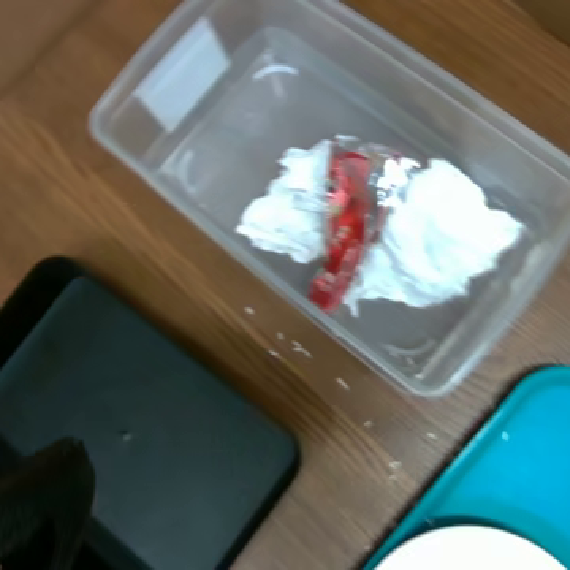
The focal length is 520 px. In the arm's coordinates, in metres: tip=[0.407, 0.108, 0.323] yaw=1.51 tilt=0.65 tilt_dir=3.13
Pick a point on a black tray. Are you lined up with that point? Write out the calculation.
Black tray: pixel (102, 412)
Where the gripper would land if lowered vertically: (351, 407)
Gap right in the picture ≈ -0.209 m
Gap up in the picture ≈ -0.008 m
Picture right, in the arm's axes = (cos(yaw), sin(yaw)) = (cos(1.51), sin(1.51)) = (0.061, 0.998)
Picture up, in the arm's axes = (-sin(yaw), cos(yaw)) = (-0.998, 0.061)
Move = gap right × picture right + gap up × picture up = -0.209 × (0.061, 0.998) + (-0.008) × (-0.998, 0.061) = (-0.005, -0.209) m
New position = tip + move = (0.407, 0.108) + (-0.005, -0.209) = (0.402, -0.101) m
Length of the move = √((-0.005)² + (-0.209)²) = 0.209 m
Lined up (within 0.02 m)? 0.209 ≥ 0.02, so no
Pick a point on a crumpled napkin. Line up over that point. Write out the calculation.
Crumpled napkin: pixel (450, 238)
Where the gripper would land if lowered vertically: (351, 407)
Gap right in the picture ≈ 0.079 m
Gap up in the picture ≈ 0.135 m
Picture right, in the arm's axes = (cos(yaw), sin(yaw)) = (cos(1.51), sin(1.51)) = (0.061, 0.998)
Picture up, in the arm's axes = (-sin(yaw), cos(yaw)) = (-0.998, 0.061)
Move = gap right × picture right + gap up × picture up = 0.079 × (0.061, 0.998) + 0.135 × (-0.998, 0.061) = (-0.130, 0.087) m
New position = tip + move = (0.407, 0.108) + (-0.130, 0.087) = (0.277, 0.195) m
Length of the move = √((-0.130)² + 0.087²) = 0.156 m
Lined up to begin with (within 0.02 m)? 0.156 ≥ 0.02, so no
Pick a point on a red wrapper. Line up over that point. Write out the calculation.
Red wrapper: pixel (341, 235)
Where the gripper would land if lowered vertically: (351, 407)
Gap right in the picture ≈ -0.008 m
Gap up in the picture ≈ 0.130 m
Picture right, in the arm's axes = (cos(yaw), sin(yaw)) = (cos(1.51), sin(1.51)) = (0.061, 0.998)
Picture up, in the arm's axes = (-sin(yaw), cos(yaw)) = (-0.998, 0.061)
Move = gap right × picture right + gap up × picture up = -0.008 × (0.061, 0.998) + 0.130 × (-0.998, 0.061) = (-0.130, 0.000) m
New position = tip + move = (0.407, 0.108) + (-0.130, 0.000) = (0.277, 0.108) m
Length of the move = √((-0.130)² + 0.000²) = 0.130 m
Lined up to begin with (within 0.02 m)? 0.130 ≥ 0.02, so no
